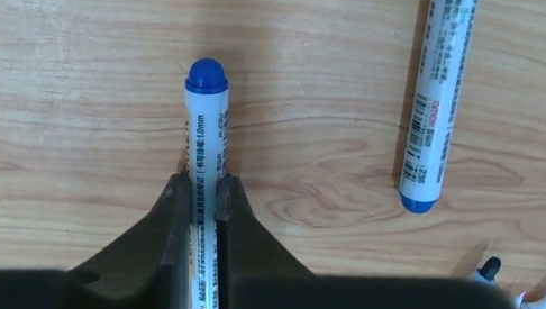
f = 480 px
[INFO] distance camera to the spot at pixel [61, 218]: 15 centimeters
[INFO] the spot at pixel [363, 7] depth from viewpoint: 13 centimeters
[INFO] the spot at pixel [61, 218] / the spot at pixel [210, 171] distance: 6 centimeters
